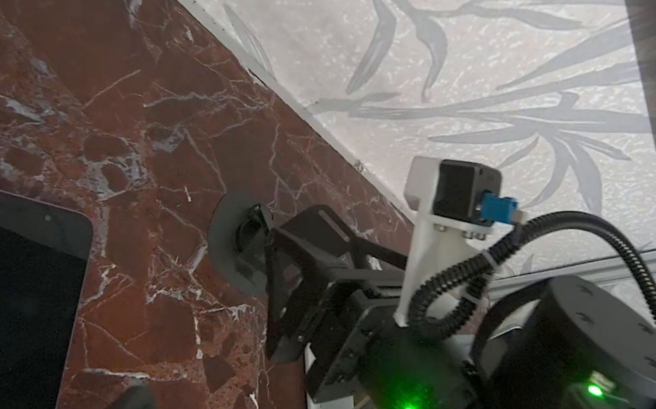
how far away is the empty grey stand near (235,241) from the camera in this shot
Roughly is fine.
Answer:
~0.40 m.
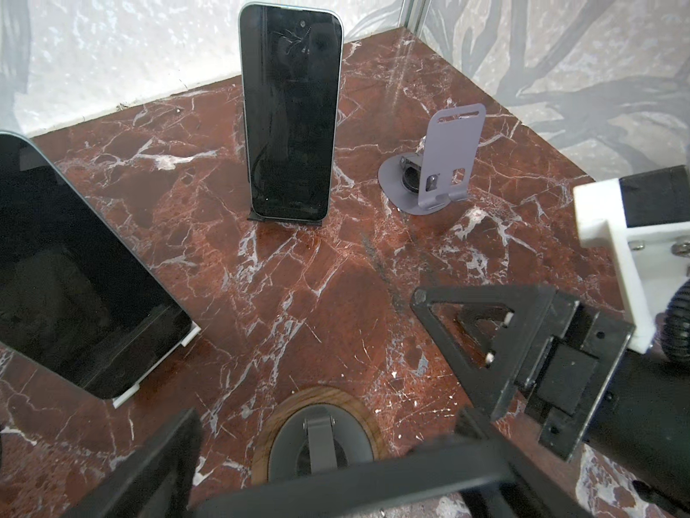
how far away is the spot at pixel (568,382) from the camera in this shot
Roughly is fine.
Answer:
~0.14 m.
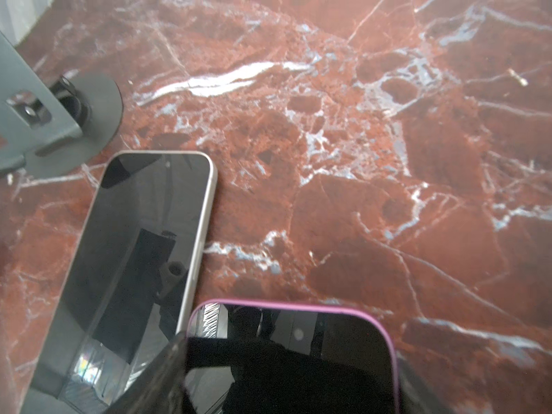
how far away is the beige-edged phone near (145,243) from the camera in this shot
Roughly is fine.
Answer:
~0.12 m.
